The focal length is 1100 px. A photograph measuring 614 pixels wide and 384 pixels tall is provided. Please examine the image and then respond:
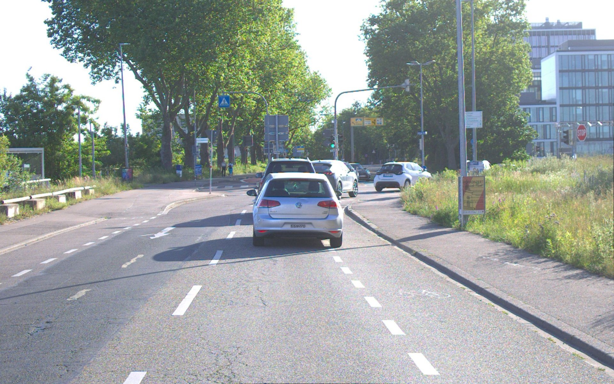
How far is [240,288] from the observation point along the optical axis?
14.4 metres

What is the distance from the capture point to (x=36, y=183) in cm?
4594

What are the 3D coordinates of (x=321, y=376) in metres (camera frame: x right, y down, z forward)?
(0.13, 1.42, 8.34)

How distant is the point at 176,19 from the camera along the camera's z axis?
7979 cm

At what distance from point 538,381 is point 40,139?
55.2 metres

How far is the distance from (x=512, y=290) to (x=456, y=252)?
19.5 feet

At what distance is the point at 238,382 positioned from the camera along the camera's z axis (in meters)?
8.09

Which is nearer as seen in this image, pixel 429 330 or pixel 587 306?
pixel 429 330

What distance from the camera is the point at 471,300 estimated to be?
13.5m

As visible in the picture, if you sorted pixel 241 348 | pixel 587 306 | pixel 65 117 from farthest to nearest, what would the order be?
1. pixel 65 117
2. pixel 587 306
3. pixel 241 348

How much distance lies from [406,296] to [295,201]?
7035 mm

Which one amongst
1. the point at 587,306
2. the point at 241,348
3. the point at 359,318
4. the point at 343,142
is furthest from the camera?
the point at 343,142

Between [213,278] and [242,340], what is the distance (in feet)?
19.1

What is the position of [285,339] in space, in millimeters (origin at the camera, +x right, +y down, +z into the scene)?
(-182, 1374, 10033)

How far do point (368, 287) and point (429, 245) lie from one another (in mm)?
7585

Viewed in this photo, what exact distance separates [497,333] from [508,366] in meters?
1.84

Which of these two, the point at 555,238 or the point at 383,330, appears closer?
the point at 383,330

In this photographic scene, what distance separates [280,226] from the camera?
20.5 meters

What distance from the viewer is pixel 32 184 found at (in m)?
46.1

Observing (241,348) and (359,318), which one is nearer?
(241,348)

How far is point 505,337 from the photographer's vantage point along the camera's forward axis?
10549 millimetres

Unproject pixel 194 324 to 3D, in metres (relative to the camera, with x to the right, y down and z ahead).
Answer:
(-1.10, 1.36, 10.98)

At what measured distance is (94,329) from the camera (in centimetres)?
1092
